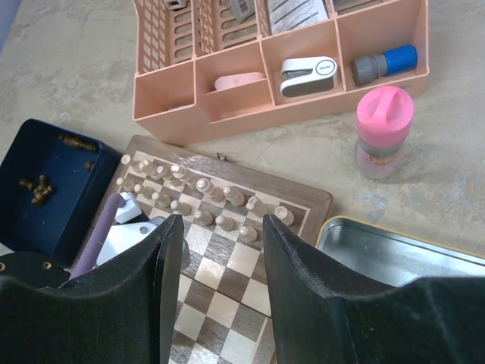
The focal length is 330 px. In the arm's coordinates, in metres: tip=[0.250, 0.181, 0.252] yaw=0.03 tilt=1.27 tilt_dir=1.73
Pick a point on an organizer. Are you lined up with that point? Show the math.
Organizer: at (196, 47)
Spot straight below the gripper: (305, 270)
Gap right in the image ~ -0.097 m
Gap up in the image ~ 0.262 m
Image right, in the arm's axes = (cos(yaw), sin(yaw)) = (cos(0.03), sin(0.03)) = (1.000, 0.030)
Image up, in the arm's axes = (-sin(yaw), cos(yaw)) = (-0.030, 1.000)
Move = gap right * image right + gap up * image up = -0.097 * (1.000, 0.030) + 0.262 * (-0.030, 1.000) = (-0.105, 0.259) m
New position = tip + move = (0.250, 0.181) + (-0.105, 0.259) = (0.145, 0.440) m
Length of the move = sqrt((-0.105)**2 + 0.259**2) = 0.279 m
Lined up (within 0.02 m)? 0.279 >= 0.02, so no
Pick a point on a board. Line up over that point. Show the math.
Board: at (223, 335)
Spot straight below the gripper: (305, 270)
Gap right in the image ~ -0.087 m
Gap up in the image ~ -0.066 m
Image right, in the arm's axes = (cos(yaw), sin(yaw)) = (cos(0.03), sin(0.03)) = (1.000, 0.030)
Image up, in the arm's axes = (-sin(yaw), cos(yaw)) = (-0.030, 1.000)
Move = gap right * image right + gap up * image up = -0.087 * (1.000, 0.030) + (-0.066) * (-0.030, 1.000) = (-0.085, -0.069) m
New position = tip + move = (0.250, 0.181) + (-0.085, -0.069) = (0.165, 0.112) m
Length of the move = sqrt((-0.085)**2 + (-0.069)**2) = 0.109 m
Lined up already (within 0.02 m)? 0.109 >= 0.02, so no
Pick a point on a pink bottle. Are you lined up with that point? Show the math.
Pink bottle: at (386, 106)
Spot straight below the gripper: (305, 270)
Gap right in the image ~ 0.090 m
Gap up in the image ~ 0.104 m
Image right, in the arm's axes = (cos(yaw), sin(yaw)) = (cos(0.03), sin(0.03)) = (1.000, 0.030)
Image up, in the arm's axes = (-sin(yaw), cos(yaw)) = (-0.030, 1.000)
Move = gap right * image right + gap up * image up = 0.090 * (1.000, 0.030) + 0.104 * (-0.030, 1.000) = (0.087, 0.107) m
New position = tip + move = (0.250, 0.181) + (0.087, 0.107) = (0.337, 0.288) m
Length of the move = sqrt(0.087**2 + 0.107**2) = 0.138 m
Lined up (within 0.02 m)? 0.138 >= 0.02, so no
